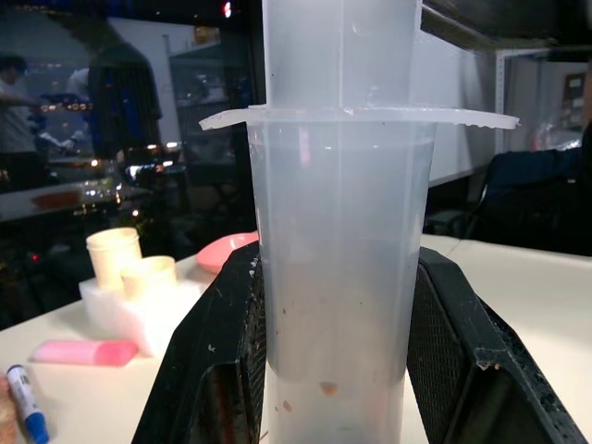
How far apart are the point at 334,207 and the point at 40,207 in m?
1.052

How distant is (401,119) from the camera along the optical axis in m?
0.066

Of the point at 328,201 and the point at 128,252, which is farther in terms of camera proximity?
the point at 128,252

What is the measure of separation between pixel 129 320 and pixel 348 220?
16.17 inches

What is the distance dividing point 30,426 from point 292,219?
371mm

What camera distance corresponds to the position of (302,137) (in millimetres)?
66

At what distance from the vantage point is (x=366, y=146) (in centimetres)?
6.6

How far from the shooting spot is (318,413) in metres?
0.082

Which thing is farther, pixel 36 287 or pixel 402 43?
pixel 36 287

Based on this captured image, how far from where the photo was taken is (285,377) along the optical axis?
84 millimetres

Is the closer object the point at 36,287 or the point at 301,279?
the point at 301,279

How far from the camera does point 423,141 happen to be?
70 mm

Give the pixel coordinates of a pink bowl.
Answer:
[223,252]

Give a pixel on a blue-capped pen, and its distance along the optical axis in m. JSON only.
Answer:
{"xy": [25, 400], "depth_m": 0.340}

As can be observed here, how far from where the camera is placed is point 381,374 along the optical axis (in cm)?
8.0

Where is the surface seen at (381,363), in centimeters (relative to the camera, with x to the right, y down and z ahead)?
(1.9, 3.1, 7.9)

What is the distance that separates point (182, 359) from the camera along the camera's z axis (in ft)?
0.201

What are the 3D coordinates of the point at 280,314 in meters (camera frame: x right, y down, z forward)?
(-0.003, 0.020, 0.079)

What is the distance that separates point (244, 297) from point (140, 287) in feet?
1.262
